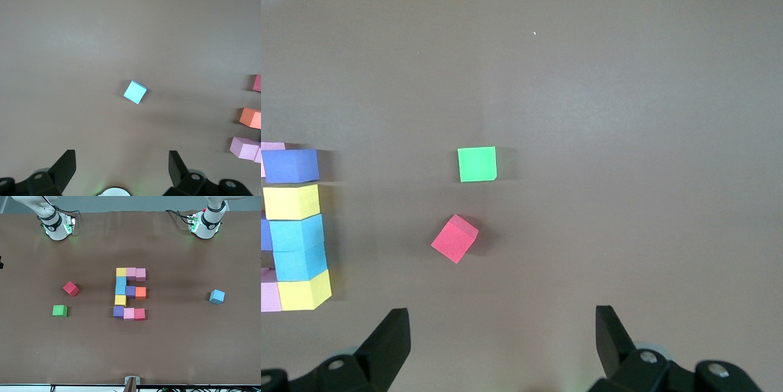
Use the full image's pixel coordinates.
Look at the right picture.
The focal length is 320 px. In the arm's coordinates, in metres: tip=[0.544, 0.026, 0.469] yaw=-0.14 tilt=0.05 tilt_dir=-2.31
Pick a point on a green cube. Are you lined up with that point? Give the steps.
Green cube: at (476, 165)
Spot straight below the gripper: (522, 189)
Error right in the image ≈ -0.080 m
Error up in the image ≈ 0.053 m
Image right, in the arm's axes = (cos(yaw), sin(yaw)) = (cos(-0.14), sin(-0.14)) = (0.990, -0.140)
Image up, in the arm's axes = (-sin(yaw), cos(yaw)) = (0.140, 0.990)
Move = error right × image right + error up × image up = -0.080 × (0.990, -0.140) + 0.053 × (0.140, 0.990) = (-0.072, 0.064) m
New position = tip + move = (0.544, 0.026) + (-0.072, 0.064) = (0.472, 0.090) m
Length of the move = √((-0.072)² + 0.064²) = 0.096 m
Lined up (within 0.02 m)? 0.096 ≥ 0.02, so no
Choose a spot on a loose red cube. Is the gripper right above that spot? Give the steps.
Loose red cube: at (455, 238)
Spot straight below the gripper: (522, 189)
Error right in the image ≈ -0.125 m
Error up in the image ≈ -0.081 m
Image right, in the arm's axes = (cos(yaw), sin(yaw)) = (cos(-0.14), sin(-0.14)) = (0.990, -0.140)
Image up, in the arm's axes = (-sin(yaw), cos(yaw)) = (0.140, 0.990)
Move = error right × image right + error up × image up = -0.125 × (0.990, -0.140) + (-0.081) × (0.140, 0.990) = (-0.135, -0.063) m
New position = tip + move = (0.544, 0.026) + (-0.135, -0.063) = (0.409, -0.037) m
Length of the move = √((-0.135)² + (-0.063)²) = 0.149 m
Lined up (within 0.02 m)? 0.149 ≥ 0.02, so no
